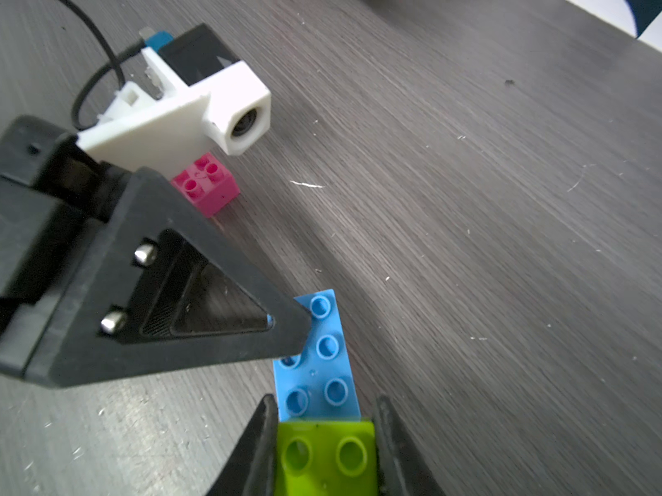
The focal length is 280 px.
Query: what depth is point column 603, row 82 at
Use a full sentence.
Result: From the lens, point column 603, row 82 is about 23.3 cm away.
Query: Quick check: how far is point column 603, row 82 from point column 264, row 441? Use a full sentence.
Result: From point column 603, row 82 to point column 264, row 441 it is 34.6 cm.
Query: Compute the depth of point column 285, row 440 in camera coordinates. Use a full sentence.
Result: The distance from the camera to point column 285, row 440 is 8.3 cm.
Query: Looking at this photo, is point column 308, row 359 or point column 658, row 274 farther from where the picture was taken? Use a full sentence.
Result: Given point column 308, row 359 and point column 658, row 274, the farther one from the lens is point column 658, row 274.
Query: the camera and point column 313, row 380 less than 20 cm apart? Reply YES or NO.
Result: YES
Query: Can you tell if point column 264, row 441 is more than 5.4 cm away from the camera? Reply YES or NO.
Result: YES
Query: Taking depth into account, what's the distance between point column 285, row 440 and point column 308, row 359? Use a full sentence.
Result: The distance separating point column 285, row 440 and point column 308, row 359 is roughly 3.2 cm.
